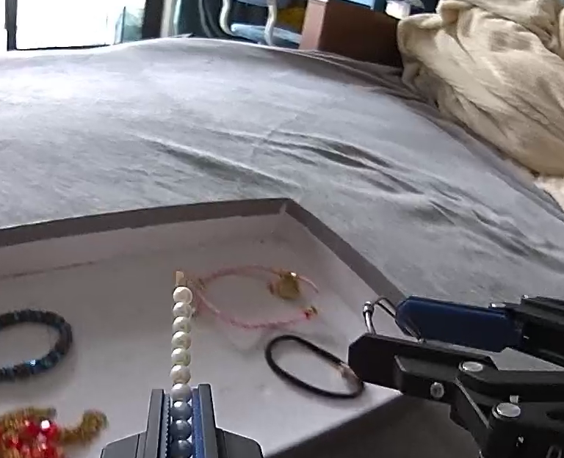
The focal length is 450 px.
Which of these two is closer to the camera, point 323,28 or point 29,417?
point 29,417

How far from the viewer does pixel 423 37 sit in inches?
46.28

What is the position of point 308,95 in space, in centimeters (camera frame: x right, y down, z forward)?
(6.0, -26.9, 88.5)

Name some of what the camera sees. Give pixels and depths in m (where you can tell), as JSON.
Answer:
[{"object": "white tray", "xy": [110, 241], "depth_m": 0.291}, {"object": "cream blanket", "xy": [521, 58], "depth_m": 0.906}, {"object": "pearl strand", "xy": [181, 337]}, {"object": "grey bed cover", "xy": [110, 131], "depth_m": 0.506}, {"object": "pink cord bracelet", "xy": [261, 299]}, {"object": "dark blue bead bracelet", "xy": [12, 344]}]

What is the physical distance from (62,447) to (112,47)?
0.94m

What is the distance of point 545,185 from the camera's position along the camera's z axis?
0.90 m

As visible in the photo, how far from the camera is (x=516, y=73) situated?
90.7 centimetres

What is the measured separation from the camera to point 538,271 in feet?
1.64

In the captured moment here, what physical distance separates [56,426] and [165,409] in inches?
4.15

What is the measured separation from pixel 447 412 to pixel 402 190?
13.77 inches

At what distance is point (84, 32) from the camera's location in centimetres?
230.6

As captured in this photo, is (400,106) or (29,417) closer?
(29,417)

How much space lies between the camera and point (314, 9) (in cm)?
119.1

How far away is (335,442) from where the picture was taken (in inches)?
7.80

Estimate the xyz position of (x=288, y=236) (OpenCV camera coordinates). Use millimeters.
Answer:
(6, 6, 370)

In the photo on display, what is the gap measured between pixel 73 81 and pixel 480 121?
2.968 feet

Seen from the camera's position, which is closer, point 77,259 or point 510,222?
point 77,259

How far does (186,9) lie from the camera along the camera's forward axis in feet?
7.04
